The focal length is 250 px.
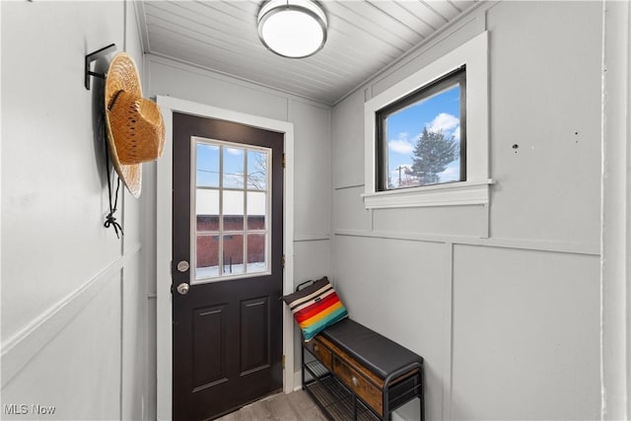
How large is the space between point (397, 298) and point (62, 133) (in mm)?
1786

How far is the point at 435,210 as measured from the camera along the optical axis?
4.91ft

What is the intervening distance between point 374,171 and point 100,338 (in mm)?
1747

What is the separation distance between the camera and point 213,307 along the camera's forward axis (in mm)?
1833

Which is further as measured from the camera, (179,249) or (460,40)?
(179,249)

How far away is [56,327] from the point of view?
1.50ft

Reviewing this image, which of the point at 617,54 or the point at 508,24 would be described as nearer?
the point at 617,54

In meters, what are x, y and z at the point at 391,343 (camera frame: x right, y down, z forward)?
(0.52, 0.90, 1.71)

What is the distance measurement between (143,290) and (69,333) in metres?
1.27

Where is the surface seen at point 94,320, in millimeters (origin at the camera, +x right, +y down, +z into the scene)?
(-593, 296, 675)

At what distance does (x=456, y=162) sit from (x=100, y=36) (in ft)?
5.34

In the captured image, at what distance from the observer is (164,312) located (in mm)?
1667

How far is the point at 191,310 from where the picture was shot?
176cm

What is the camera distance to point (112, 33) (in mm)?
872

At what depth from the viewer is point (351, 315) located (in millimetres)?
2113

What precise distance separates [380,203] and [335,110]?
3.51ft

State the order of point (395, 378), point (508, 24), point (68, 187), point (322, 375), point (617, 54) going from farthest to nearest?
point (322, 375) → point (395, 378) → point (508, 24) → point (68, 187) → point (617, 54)

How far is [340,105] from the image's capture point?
232 centimetres

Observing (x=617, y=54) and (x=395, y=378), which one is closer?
(x=617, y=54)

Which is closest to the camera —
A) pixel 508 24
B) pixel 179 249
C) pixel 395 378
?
pixel 508 24

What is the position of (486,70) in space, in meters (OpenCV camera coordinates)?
(0.86, -0.70, 1.26)

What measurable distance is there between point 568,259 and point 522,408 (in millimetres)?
713

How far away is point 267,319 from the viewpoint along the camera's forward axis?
6.74ft
